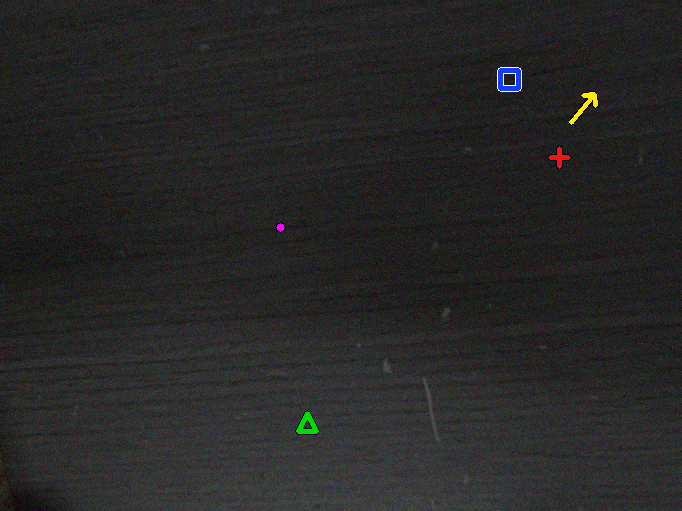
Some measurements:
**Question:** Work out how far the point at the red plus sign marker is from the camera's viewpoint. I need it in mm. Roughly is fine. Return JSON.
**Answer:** {"answer_mm": 143}

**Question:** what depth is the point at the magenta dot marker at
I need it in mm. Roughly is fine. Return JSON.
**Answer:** {"answer_mm": 160}

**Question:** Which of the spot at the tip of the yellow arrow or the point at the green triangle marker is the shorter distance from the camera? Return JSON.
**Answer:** {"answer": "spot at the tip of the yellow arrow"}

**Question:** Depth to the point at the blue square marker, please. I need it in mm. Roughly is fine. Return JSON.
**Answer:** {"answer_mm": 144}

